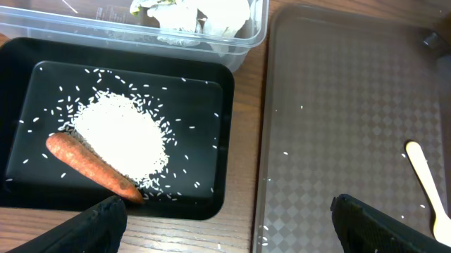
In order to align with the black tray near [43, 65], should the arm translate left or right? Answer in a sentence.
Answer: Measured against the claw, the black tray near [43, 65] lies left.
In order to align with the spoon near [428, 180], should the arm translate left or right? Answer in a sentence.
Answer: Measured against the claw, the spoon near [428, 180] lies right.
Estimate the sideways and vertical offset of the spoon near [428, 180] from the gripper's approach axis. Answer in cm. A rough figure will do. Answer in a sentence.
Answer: The in-plane displacement from the gripper axis to the spoon near [428, 180] amounts to 29 centimetres to the right and 14 centimetres down.
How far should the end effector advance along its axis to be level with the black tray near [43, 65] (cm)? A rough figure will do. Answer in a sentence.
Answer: Along where the gripper points, the separation between its tips and the black tray near [43, 65] is 23 centimetres.
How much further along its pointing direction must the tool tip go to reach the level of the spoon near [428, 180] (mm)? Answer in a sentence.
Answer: Along the tool axis, the spoon near [428, 180] sits beyond the tool tip by 188 millimetres.
